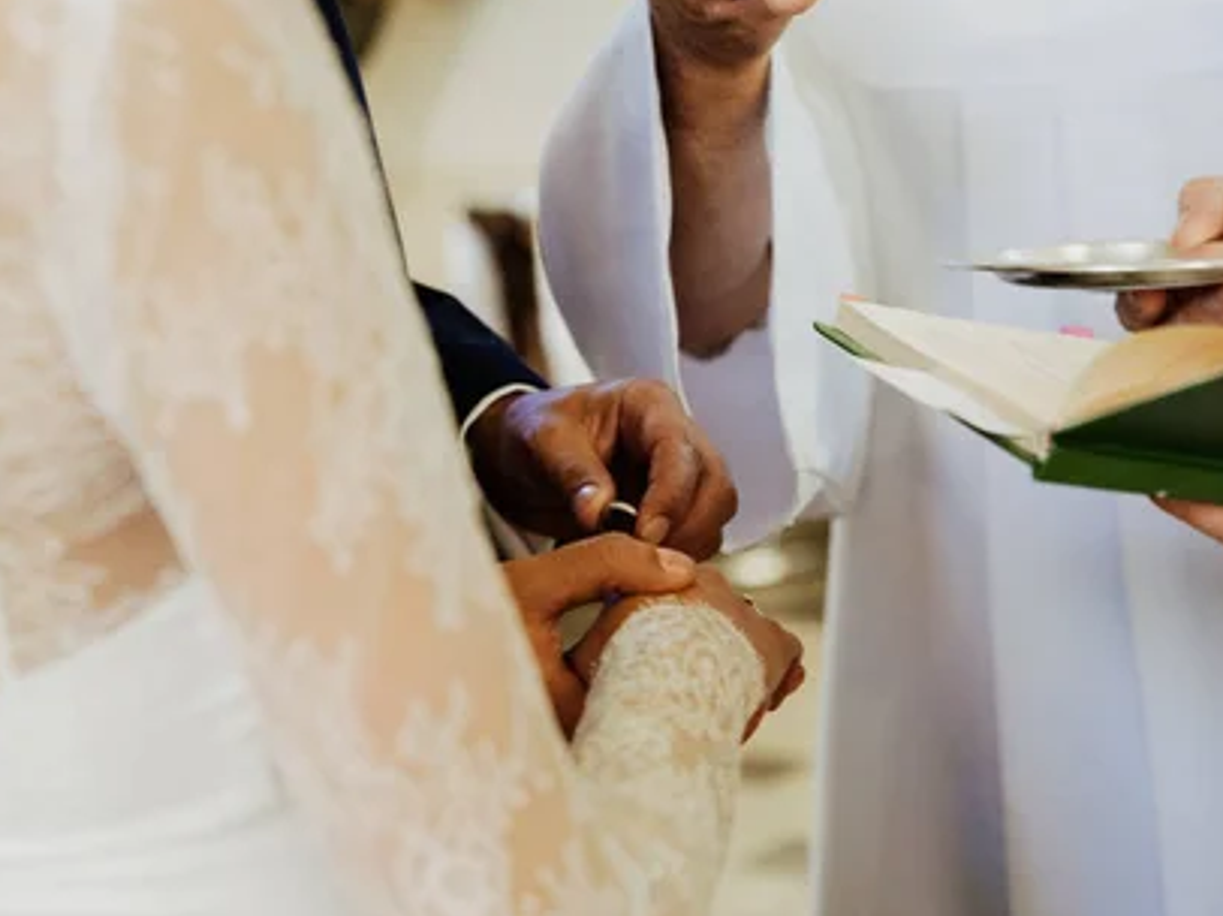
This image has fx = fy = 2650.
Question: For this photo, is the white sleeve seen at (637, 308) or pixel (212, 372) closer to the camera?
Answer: Pixel (212, 372).

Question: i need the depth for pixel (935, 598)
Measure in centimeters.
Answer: Approx. 176 cm.

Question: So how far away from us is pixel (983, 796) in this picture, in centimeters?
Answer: Approx. 176 cm.

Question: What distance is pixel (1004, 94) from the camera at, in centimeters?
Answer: Approx. 169 cm.

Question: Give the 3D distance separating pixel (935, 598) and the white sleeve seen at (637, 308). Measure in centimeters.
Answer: Approx. 28 cm.

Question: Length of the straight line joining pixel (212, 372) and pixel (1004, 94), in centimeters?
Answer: Approx. 89 cm.

